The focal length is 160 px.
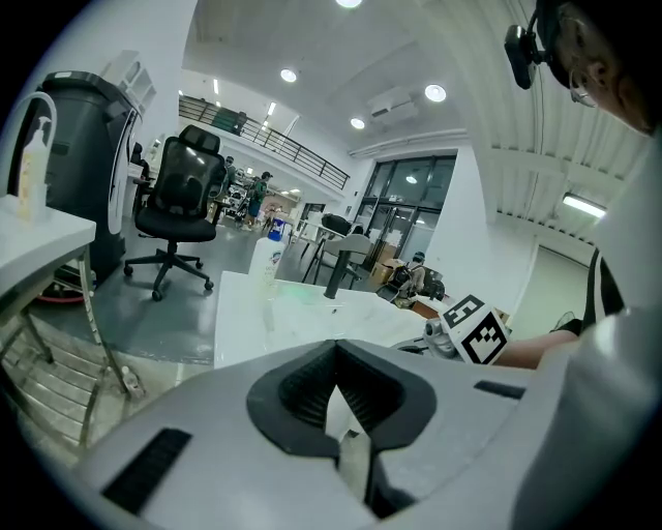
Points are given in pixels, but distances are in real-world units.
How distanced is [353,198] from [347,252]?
21.911ft

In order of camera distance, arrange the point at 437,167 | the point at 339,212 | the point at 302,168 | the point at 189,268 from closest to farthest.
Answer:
the point at 189,268 → the point at 437,167 → the point at 302,168 → the point at 339,212

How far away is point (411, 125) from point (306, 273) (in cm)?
619.4

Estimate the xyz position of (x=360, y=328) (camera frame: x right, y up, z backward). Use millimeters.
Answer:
(86, -203, -449)

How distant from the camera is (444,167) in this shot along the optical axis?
153.77 inches

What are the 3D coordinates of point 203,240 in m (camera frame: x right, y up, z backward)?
(-0.842, 0.139, -0.849)

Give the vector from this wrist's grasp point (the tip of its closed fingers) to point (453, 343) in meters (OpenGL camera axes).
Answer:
(0.133, -0.041, -0.033)

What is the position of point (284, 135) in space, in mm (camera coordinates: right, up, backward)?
(-1883, 5062, -5092)

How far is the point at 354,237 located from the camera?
1421 mm

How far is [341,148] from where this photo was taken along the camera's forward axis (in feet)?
21.021

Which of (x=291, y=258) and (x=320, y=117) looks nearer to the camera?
(x=291, y=258)

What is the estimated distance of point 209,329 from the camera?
0.705m

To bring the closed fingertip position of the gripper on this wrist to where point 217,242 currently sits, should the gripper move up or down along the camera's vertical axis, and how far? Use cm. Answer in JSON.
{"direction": "up", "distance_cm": 35.1}

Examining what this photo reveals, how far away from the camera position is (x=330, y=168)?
255.01 inches

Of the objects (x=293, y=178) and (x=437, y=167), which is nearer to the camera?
(x=437, y=167)

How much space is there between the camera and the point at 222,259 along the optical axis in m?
1.644

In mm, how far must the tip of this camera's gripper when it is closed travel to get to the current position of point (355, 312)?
455

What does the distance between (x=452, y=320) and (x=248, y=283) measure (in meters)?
0.425

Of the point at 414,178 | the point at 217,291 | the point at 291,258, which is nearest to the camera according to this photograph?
the point at 217,291

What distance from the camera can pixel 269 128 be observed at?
4558mm

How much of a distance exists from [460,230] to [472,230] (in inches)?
10.84

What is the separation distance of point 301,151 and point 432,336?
716.5 cm

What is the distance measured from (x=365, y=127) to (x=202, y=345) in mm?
7638

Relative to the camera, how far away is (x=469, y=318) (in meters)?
0.148

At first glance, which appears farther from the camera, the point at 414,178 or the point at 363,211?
the point at 363,211

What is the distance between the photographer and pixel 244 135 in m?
4.469

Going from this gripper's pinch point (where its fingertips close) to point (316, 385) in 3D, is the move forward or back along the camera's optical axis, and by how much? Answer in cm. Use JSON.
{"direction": "back", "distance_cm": 3.4}
